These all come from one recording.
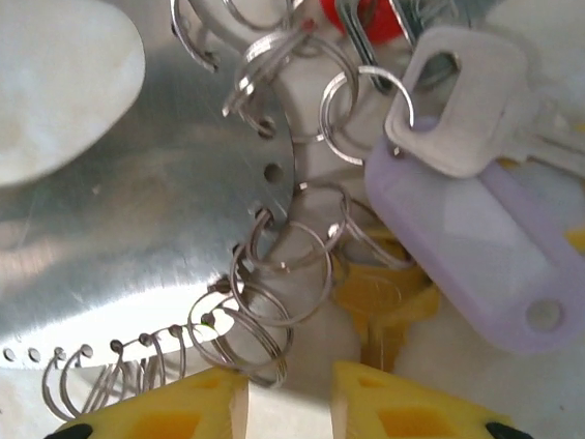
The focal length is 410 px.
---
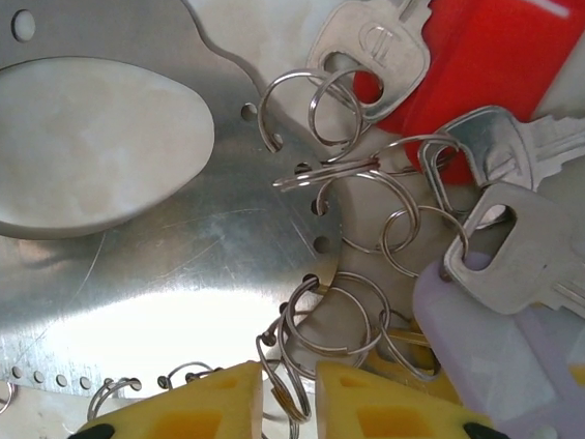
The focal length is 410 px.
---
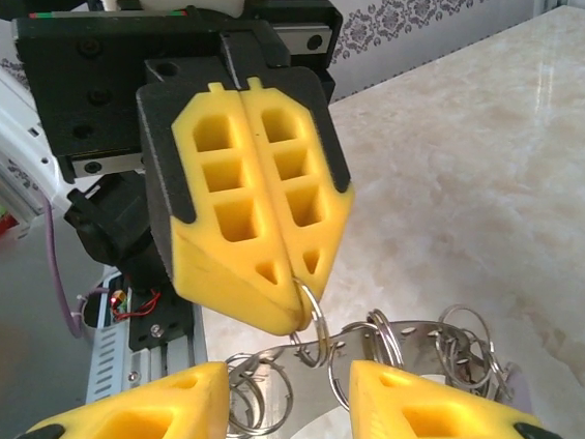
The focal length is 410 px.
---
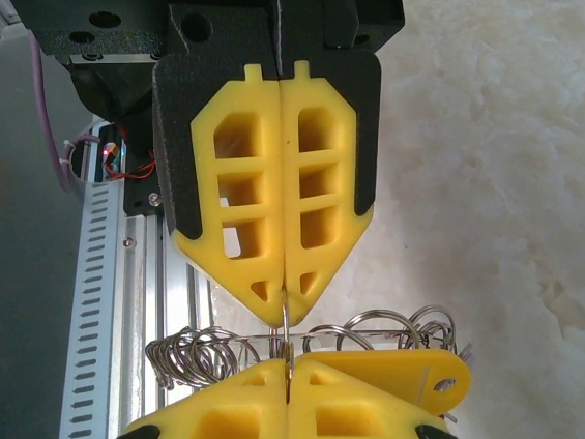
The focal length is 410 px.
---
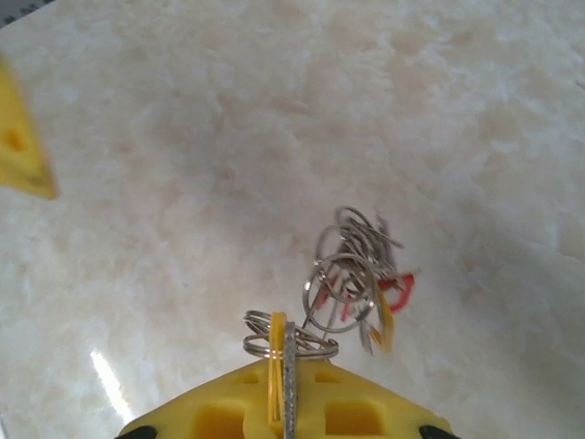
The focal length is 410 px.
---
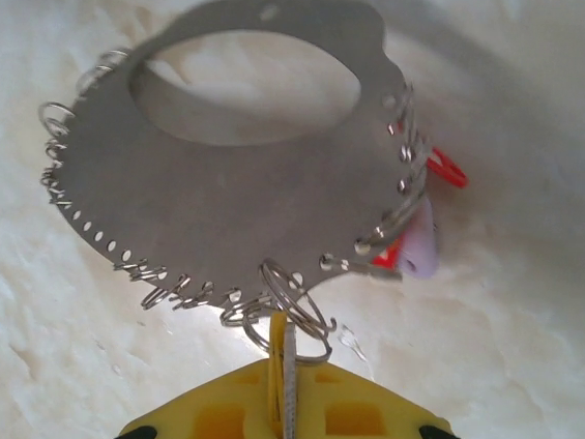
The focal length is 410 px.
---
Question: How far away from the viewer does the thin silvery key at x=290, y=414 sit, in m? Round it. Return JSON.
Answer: {"answer_m": 0.06}

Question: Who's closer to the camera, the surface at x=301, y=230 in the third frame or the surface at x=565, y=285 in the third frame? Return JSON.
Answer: {"answer": "surface at x=301, y=230 in the third frame"}

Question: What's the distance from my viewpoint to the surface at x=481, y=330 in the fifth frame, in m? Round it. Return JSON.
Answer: {"answer_m": 0.31}

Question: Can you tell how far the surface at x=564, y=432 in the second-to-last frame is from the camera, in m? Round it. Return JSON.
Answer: {"answer_m": 0.28}

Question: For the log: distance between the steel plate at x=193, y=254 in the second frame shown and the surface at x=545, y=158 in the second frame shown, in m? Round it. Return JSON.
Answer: {"answer_m": 0.09}

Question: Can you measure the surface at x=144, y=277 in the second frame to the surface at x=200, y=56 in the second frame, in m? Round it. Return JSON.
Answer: {"answer_m": 0.06}

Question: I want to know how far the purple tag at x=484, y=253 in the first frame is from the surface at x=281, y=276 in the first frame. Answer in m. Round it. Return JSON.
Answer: {"answer_m": 0.04}

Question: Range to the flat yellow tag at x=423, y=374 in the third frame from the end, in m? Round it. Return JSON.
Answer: {"answer_m": 0.10}

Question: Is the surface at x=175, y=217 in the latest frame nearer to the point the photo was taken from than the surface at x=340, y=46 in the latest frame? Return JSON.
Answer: {"answer": true}

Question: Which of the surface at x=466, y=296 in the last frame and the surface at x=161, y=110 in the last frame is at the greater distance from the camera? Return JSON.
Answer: {"answer": "surface at x=161, y=110 in the last frame"}

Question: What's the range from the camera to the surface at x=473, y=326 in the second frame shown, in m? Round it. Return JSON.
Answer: {"answer_m": 0.09}

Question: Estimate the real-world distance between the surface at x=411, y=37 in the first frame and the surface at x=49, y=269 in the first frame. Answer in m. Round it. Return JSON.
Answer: {"answer_m": 0.11}

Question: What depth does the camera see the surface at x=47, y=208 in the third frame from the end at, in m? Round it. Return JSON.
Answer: {"answer_m": 0.42}

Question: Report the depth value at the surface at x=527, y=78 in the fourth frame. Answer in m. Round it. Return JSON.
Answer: {"answer_m": 0.43}

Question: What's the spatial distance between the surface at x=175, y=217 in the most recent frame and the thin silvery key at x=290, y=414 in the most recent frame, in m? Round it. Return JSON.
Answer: {"answer_m": 0.09}

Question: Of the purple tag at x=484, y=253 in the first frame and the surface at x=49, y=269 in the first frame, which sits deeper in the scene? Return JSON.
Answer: {"answer": "surface at x=49, y=269 in the first frame"}

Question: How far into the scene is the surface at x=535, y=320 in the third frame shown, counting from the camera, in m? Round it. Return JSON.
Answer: {"answer_m": 0.32}

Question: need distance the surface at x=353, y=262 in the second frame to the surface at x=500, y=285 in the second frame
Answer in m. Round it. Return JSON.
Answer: {"answer_m": 0.03}

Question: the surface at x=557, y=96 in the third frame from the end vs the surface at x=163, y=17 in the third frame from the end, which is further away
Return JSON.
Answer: {"answer": "surface at x=557, y=96 in the third frame from the end"}

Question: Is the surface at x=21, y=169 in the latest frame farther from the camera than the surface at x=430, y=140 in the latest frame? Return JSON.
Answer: {"answer": true}

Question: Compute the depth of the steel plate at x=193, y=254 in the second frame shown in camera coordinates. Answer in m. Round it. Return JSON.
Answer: {"answer_m": 0.11}

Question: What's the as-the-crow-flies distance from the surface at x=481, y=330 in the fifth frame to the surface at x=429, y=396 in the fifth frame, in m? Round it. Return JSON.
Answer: {"answer_m": 0.06}

